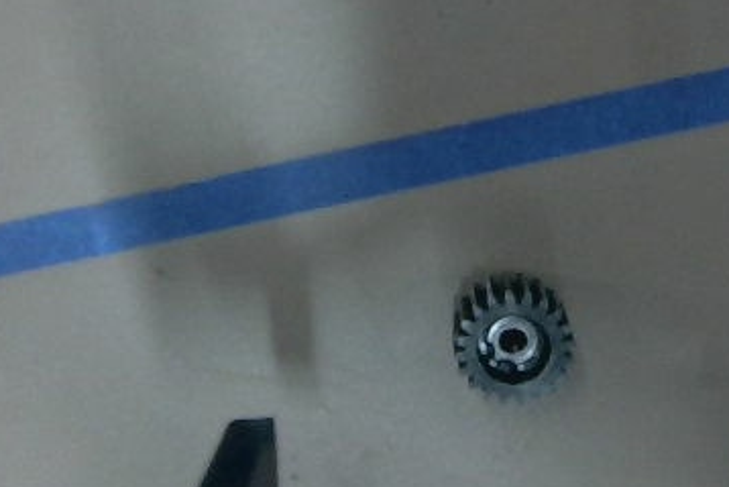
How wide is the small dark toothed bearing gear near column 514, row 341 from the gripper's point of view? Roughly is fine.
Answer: 22 millimetres
